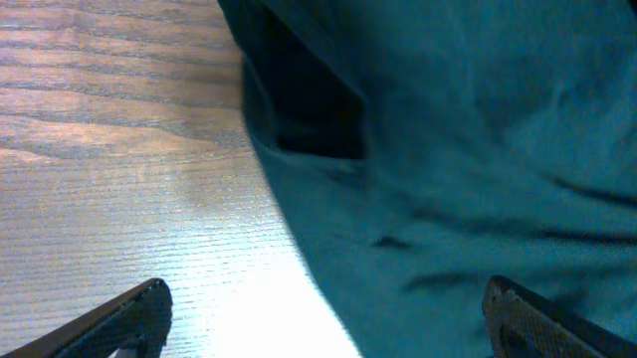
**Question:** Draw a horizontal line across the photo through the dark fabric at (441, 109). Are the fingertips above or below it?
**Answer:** The fingertips appear below the dark fabric at (441, 109) in the photo.

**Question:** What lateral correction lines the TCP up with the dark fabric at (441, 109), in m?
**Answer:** From here, 0.080 m right.

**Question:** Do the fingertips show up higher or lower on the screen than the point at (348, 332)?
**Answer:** In the photo, the fingertips appear higher than the point at (348, 332).

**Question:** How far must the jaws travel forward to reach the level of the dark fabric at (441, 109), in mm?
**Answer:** The dark fabric at (441, 109): 141 mm.

